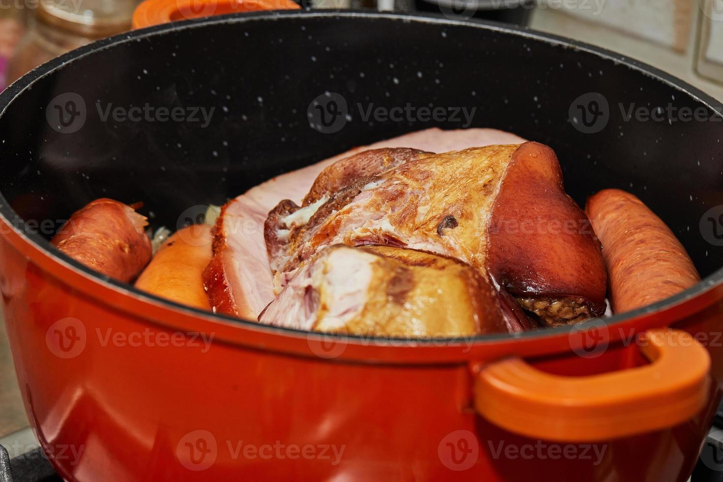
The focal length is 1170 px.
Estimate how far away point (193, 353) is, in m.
0.460
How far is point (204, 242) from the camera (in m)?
0.685
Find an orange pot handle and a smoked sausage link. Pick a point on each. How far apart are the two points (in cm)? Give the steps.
Orange pot handle: pixel (598, 394), depth ~ 43.4 cm
Smoked sausage link: pixel (638, 252), depth ~ 58.6 cm
Difference across the image ~ 7.2 cm
Depth difference = 58.6 - 43.4 = 15.2 cm
Distance = sqrt(difference across the image**2 + depth difference**2) = sqrt(7.2**2 + 15.2**2) = 16.8 cm
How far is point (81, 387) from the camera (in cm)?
50.2
